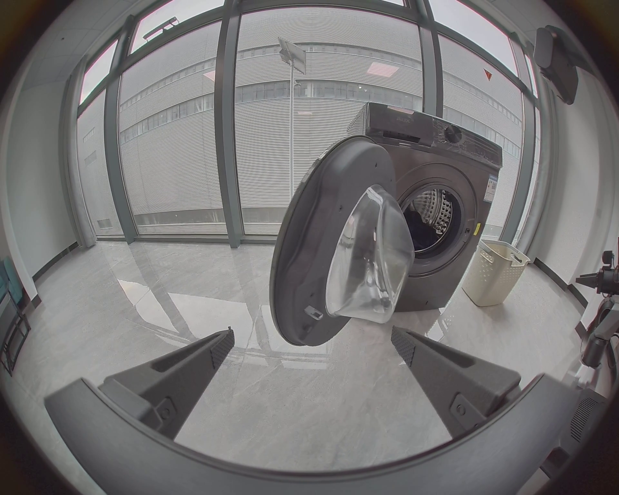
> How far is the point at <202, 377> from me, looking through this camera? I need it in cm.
approximately 6.0 cm
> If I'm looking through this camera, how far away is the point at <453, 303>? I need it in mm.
approximately 767 mm
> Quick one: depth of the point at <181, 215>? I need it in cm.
approximately 131.9 cm
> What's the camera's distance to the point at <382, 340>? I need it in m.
approximately 0.621 m
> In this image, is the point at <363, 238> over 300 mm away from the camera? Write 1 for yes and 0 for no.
0
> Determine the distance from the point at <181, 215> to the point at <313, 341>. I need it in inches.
approximately 65.4 in
